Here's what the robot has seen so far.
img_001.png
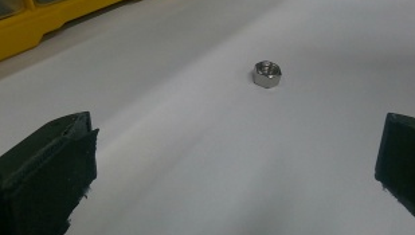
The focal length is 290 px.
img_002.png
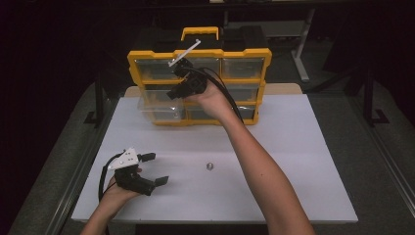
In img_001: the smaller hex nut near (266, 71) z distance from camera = 243 millimetres.
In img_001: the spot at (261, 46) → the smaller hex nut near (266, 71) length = 55 millimetres.
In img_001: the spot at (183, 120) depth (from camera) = 211 millimetres.
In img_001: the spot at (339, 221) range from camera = 171 millimetres.
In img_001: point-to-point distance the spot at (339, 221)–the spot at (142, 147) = 127 millimetres.
